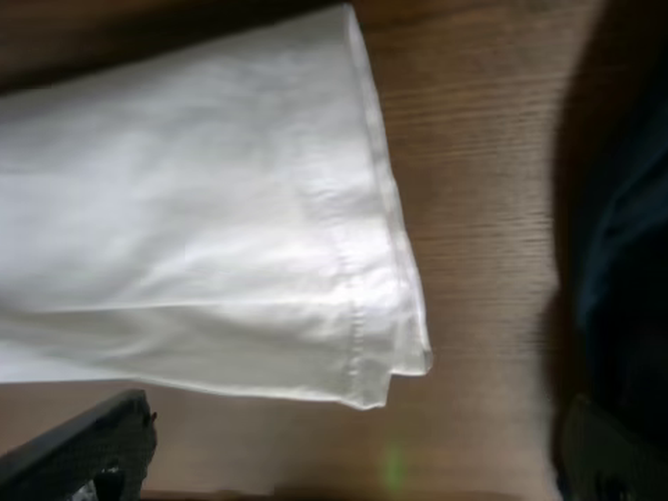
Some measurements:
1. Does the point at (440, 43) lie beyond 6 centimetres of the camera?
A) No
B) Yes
B
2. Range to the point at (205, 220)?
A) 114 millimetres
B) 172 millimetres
B
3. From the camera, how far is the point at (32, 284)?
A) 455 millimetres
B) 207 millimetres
B
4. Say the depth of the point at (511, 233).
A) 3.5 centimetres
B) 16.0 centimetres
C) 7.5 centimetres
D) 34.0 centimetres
B
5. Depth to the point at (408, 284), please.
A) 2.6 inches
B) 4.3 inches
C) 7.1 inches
C
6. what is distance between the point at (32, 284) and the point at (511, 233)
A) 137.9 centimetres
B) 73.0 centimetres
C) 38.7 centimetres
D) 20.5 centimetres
D
